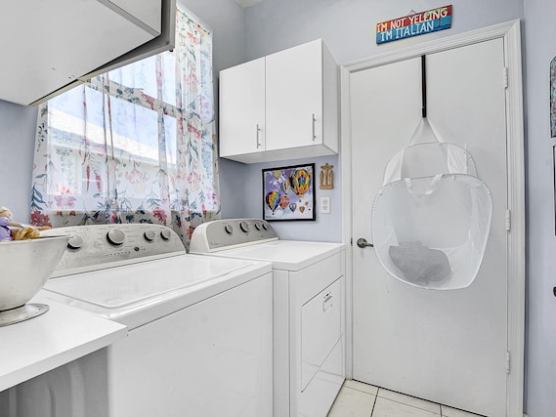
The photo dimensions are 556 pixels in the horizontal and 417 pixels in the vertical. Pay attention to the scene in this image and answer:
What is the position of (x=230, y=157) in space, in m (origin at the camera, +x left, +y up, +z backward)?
(0.38, 0.40, -2.26)

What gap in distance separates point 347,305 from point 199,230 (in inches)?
47.2

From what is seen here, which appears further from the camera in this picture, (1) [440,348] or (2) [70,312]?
(1) [440,348]

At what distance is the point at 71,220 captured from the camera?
138 cm

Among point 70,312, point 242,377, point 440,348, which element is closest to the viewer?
point 70,312

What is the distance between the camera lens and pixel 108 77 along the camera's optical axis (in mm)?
1524

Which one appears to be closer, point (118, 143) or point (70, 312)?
point (70, 312)

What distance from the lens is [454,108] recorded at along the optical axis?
1795mm

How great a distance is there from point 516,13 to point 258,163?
193 centimetres

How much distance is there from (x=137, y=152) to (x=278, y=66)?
110 cm

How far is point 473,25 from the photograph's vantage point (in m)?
1.76

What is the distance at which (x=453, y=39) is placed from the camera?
178 cm

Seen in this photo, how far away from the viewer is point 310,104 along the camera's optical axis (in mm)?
1859

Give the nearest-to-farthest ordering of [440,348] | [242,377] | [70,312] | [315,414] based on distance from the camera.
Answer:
[70,312] < [242,377] < [315,414] < [440,348]

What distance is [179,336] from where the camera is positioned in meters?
0.83

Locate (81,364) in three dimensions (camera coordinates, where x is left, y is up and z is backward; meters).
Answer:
(0.48, -0.38, -0.71)

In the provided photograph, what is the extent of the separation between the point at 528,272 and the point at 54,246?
2204 millimetres

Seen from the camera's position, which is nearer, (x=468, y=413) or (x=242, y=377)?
(x=242, y=377)

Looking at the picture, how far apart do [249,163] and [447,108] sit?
5.01 feet

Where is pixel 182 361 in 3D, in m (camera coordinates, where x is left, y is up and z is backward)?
(0.28, -0.45, -0.84)

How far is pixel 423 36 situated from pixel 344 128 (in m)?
0.77

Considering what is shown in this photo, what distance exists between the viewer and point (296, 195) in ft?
7.55

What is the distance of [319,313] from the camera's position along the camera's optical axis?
1.57 metres
